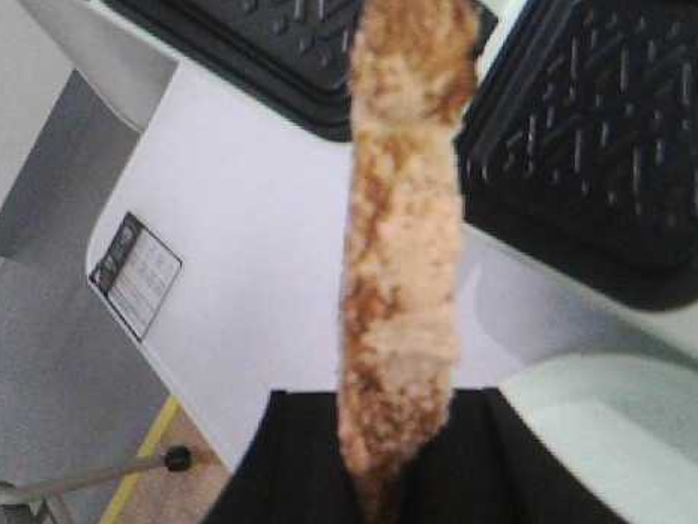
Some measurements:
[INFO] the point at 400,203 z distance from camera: 83 mm.
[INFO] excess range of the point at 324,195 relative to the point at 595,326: 157 mm.
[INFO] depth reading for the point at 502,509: 86 mm.
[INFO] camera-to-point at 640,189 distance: 256 mm.
